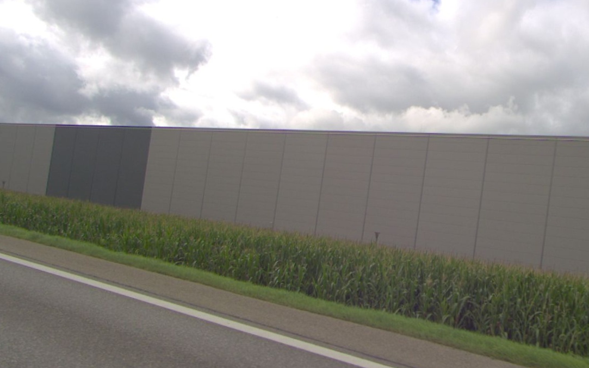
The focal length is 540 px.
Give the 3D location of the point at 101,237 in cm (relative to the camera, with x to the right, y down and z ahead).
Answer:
(-854, 236, 2580)

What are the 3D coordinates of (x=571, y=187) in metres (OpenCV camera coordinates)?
(27.85, 0.21, 50.73)

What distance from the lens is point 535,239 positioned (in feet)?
171

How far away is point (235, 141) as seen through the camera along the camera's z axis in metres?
82.9

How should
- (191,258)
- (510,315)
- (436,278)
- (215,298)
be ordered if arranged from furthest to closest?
(191,258), (436,278), (510,315), (215,298)

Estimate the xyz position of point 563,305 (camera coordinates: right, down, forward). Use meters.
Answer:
(6.28, 2.72, 11.63)

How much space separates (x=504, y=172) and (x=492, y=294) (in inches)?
1813

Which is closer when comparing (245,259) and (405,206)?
(245,259)

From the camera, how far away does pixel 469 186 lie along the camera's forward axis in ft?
190

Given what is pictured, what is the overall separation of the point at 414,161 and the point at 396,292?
163 feet

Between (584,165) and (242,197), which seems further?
(242,197)

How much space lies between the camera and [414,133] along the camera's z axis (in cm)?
6332

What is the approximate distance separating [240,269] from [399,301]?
6.12 m

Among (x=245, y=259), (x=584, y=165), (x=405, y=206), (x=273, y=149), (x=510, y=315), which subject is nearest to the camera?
(x=510, y=315)

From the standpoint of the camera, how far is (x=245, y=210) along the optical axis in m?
79.7

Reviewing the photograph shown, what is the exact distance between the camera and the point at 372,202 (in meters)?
65.7

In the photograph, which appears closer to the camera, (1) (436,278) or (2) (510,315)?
(2) (510,315)

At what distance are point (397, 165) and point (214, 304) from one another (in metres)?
57.5

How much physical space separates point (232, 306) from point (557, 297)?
25.8ft

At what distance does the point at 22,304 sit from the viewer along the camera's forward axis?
7078 mm

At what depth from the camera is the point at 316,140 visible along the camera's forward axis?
7286 cm

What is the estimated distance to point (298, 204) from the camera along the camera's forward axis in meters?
73.4

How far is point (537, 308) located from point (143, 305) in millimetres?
9147
